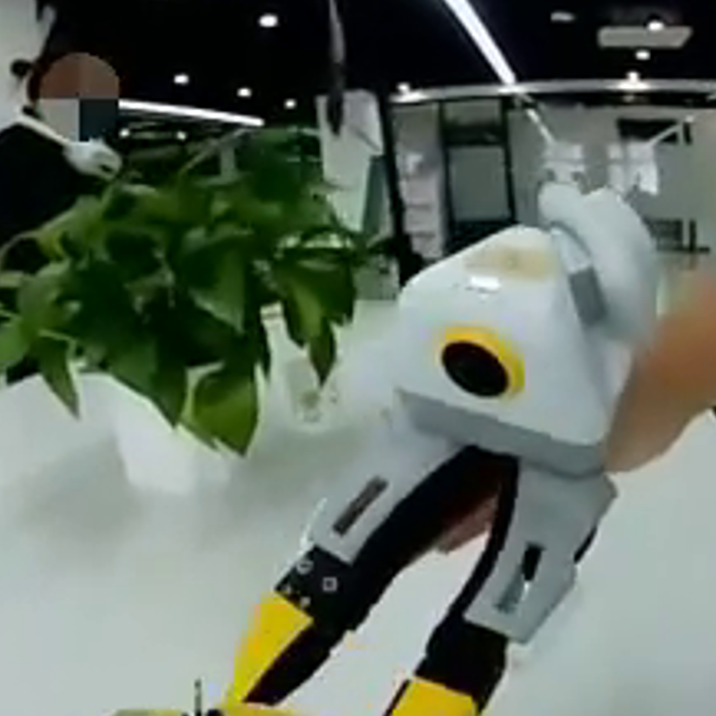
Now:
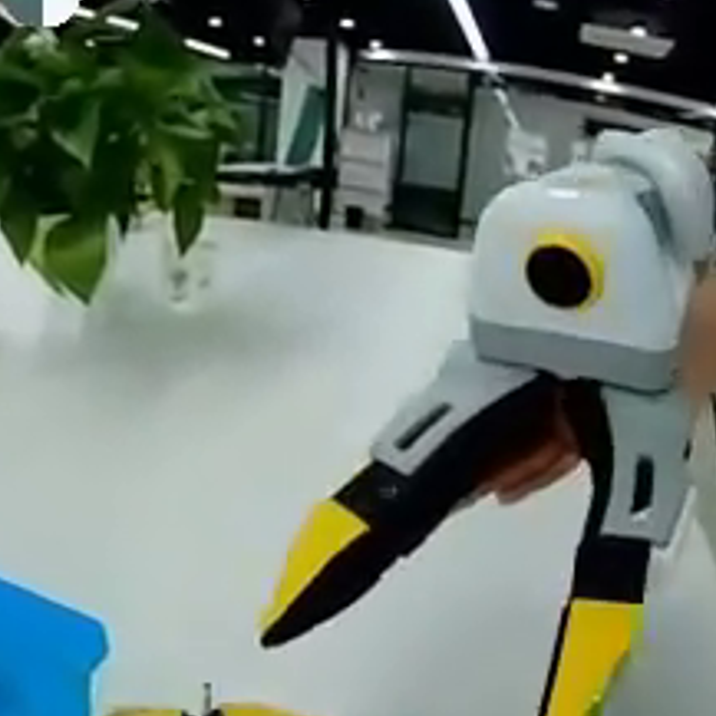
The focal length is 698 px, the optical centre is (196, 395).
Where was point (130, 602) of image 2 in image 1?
out of view
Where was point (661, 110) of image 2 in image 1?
[689, 97]
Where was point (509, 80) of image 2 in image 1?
[538, 98]
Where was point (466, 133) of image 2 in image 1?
[507, 158]
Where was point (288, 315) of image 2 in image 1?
hidden
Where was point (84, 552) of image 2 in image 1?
out of view
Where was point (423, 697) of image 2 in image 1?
out of view
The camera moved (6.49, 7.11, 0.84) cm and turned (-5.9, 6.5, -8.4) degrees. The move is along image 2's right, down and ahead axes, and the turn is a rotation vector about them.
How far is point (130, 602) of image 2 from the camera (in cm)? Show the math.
Same point in image 1: out of view, so can't triangulate
Depth ≈ 31.2 cm
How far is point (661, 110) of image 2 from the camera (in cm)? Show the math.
Same point in image 1: (689, 97)
Lens distortion: too large to triangulate
Depth ≈ 450.3 cm
